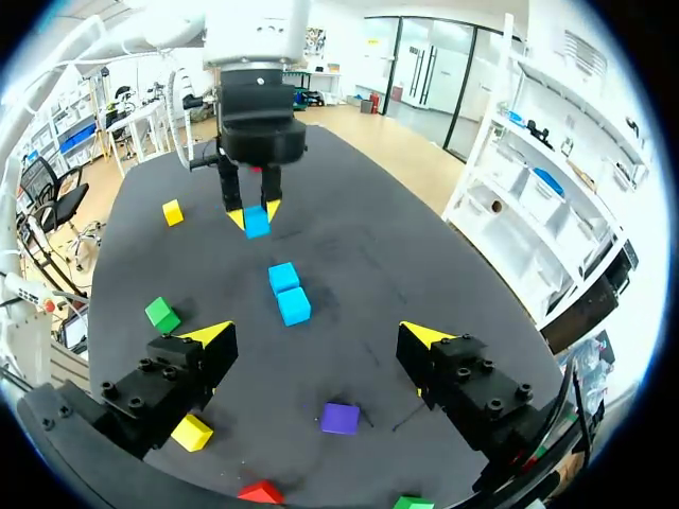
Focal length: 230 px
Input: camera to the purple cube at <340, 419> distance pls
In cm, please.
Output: around 15.8 cm
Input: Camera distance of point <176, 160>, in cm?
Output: around 49.5 cm
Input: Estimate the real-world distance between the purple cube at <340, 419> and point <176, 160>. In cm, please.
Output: around 67.7 cm
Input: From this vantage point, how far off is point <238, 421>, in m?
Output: around 0.164 m
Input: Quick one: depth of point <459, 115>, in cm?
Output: around 240.0 cm
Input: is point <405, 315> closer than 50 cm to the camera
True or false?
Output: true
